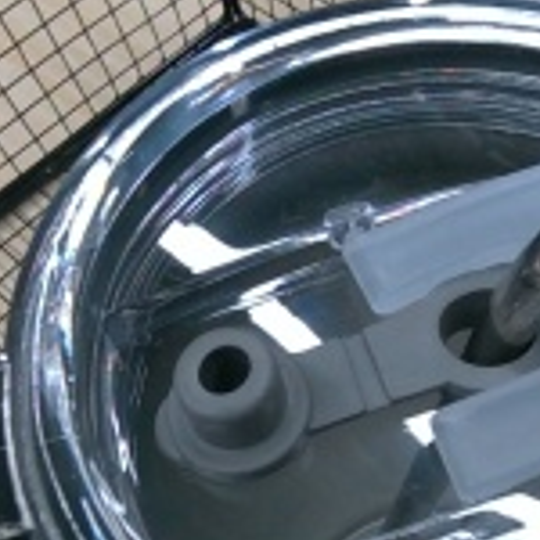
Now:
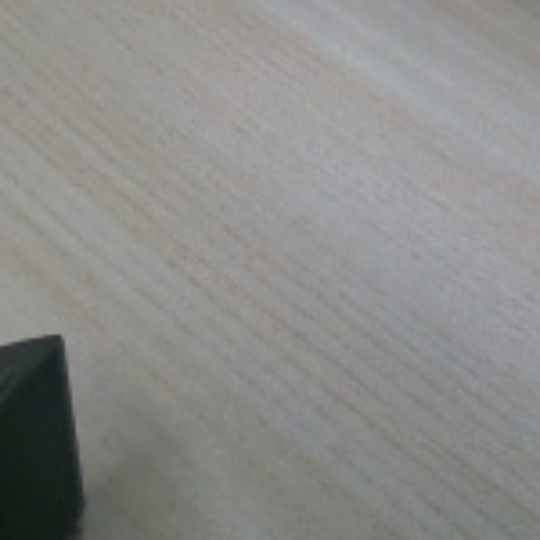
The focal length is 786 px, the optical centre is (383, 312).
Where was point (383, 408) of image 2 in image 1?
out of view
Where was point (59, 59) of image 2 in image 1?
out of view
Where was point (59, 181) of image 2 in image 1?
out of view
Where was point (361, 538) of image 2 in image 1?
out of view
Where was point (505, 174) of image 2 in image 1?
out of view
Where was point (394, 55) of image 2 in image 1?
out of view
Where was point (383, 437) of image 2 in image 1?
out of view
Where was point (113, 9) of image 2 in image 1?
out of view
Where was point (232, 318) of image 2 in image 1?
out of view
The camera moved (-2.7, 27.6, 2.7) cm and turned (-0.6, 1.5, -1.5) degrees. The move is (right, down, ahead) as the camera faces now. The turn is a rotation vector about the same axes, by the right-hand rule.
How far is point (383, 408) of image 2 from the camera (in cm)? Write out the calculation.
In image 1: out of view, so can't triangulate
Depth ≈ 10.2 cm
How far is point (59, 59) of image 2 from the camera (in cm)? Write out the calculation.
In image 1: out of view, so can't triangulate
Depth ≈ 13.0 cm
